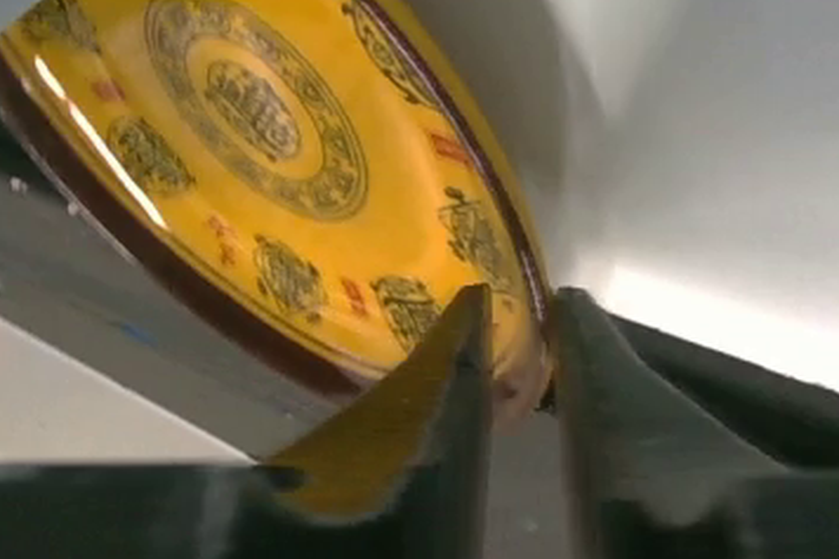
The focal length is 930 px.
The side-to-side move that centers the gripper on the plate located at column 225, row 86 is 63 millimetres to the left.
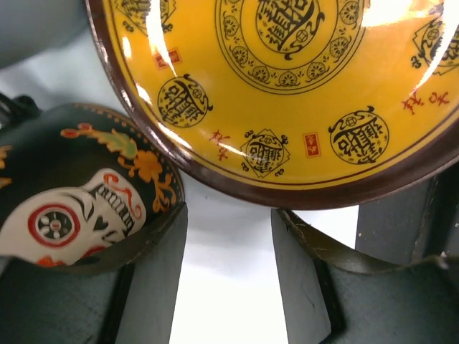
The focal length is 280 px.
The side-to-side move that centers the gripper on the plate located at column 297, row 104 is 29 millimetres to the right.
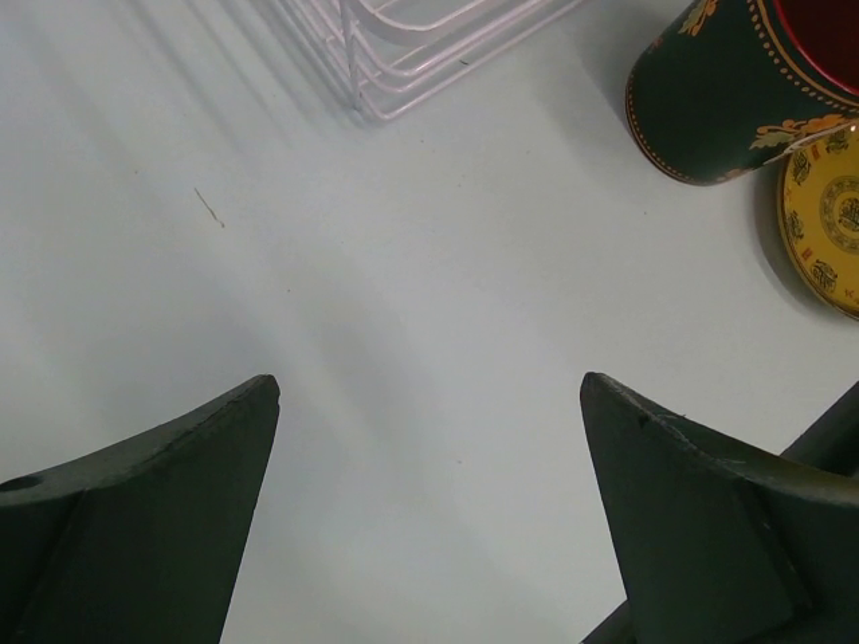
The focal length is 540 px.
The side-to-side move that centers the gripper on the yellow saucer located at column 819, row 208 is 254 millimetres to the right.
